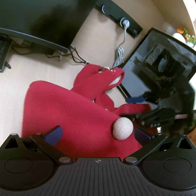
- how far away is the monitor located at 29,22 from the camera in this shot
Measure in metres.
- 0.213 m
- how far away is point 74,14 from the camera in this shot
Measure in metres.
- 0.257 m
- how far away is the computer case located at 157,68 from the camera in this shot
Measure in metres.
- 0.479 m
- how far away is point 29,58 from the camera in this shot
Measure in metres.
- 0.322 m
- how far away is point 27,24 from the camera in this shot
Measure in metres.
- 0.211 m
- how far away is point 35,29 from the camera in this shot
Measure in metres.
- 0.234 m
